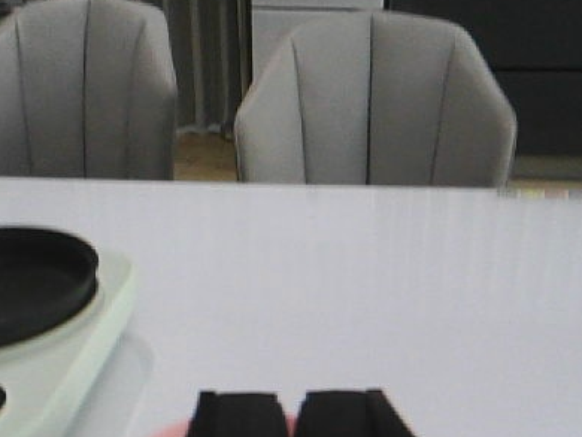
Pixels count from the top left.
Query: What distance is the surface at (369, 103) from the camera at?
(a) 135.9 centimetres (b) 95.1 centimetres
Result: a
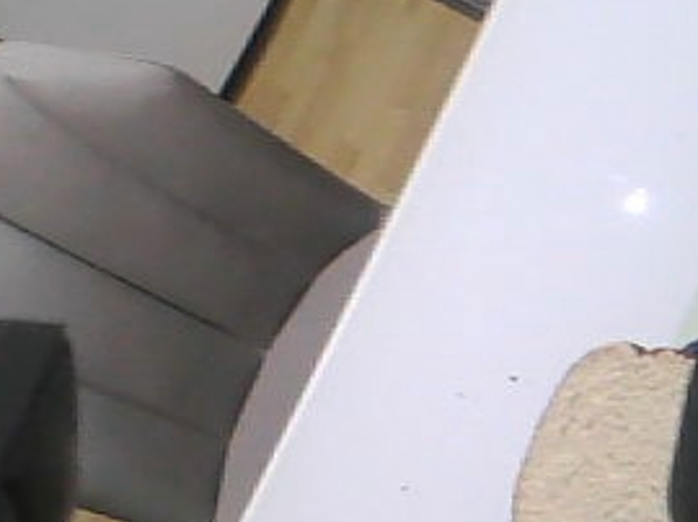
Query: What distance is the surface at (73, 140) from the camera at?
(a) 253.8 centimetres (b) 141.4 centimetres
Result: b
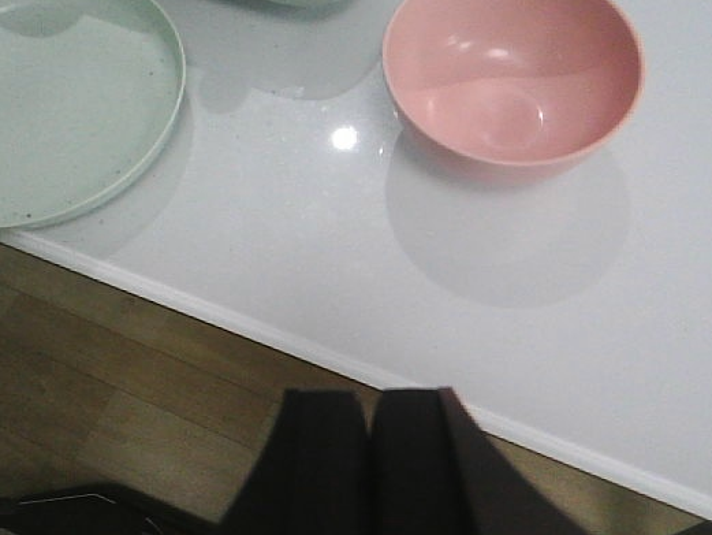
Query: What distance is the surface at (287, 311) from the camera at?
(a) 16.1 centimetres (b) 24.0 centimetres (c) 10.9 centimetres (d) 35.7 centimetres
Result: d
